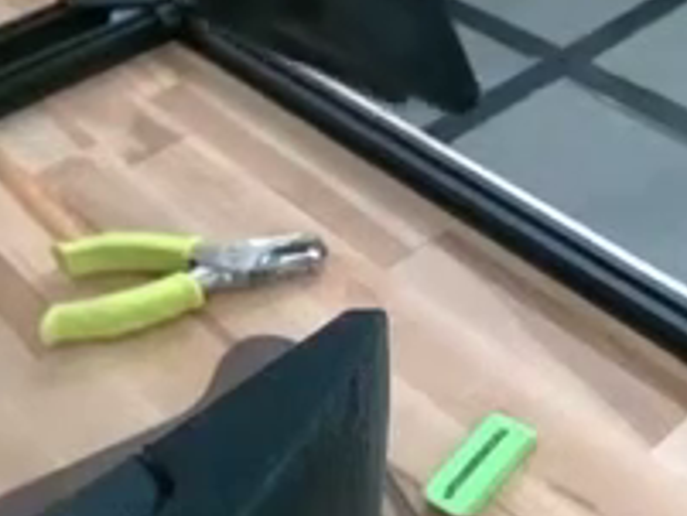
### farther from camera: the spot at pixel 586,165 or the spot at pixel 558,425?
The spot at pixel 586,165

### From this vantage point, how far off is the spot at pixel 15,223?
64.4 cm

### Less than 30 cm from the camera: is that where the spot at pixel 25,329 is?
No

### What is the true 3D distance from the spot at pixel 405,261 to the spot at pixel 586,165?
140.8 cm

